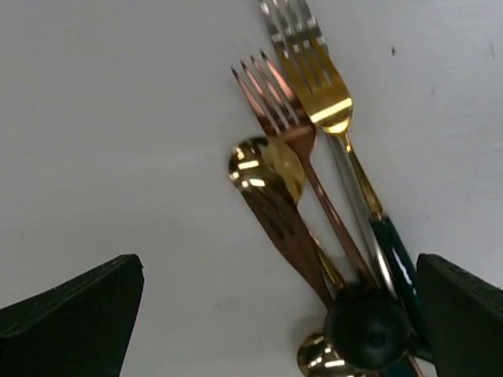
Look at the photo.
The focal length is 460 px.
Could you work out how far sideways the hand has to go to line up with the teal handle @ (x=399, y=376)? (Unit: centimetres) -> right by 6.8 centimetres
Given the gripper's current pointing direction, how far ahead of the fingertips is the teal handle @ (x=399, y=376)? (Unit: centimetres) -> 1.5 centimetres
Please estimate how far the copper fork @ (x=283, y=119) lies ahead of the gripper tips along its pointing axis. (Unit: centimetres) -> 12.0 centimetres
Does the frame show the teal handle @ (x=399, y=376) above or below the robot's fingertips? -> below
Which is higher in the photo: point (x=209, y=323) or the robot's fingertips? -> the robot's fingertips
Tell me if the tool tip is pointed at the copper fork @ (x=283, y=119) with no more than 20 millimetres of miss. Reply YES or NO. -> NO
